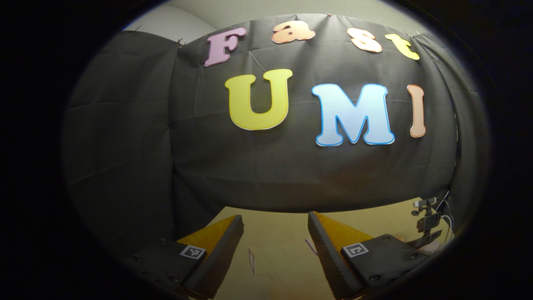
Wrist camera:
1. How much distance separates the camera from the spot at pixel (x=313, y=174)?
25.5 inches
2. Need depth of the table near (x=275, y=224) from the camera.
23.3 inches
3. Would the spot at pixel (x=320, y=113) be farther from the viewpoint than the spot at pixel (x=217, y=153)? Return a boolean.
false
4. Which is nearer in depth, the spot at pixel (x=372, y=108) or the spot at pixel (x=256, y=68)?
the spot at pixel (x=372, y=108)
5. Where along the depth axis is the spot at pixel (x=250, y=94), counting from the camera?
30.3 inches
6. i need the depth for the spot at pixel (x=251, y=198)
29.3 inches
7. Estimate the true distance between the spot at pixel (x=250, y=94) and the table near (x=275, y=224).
31.4 inches
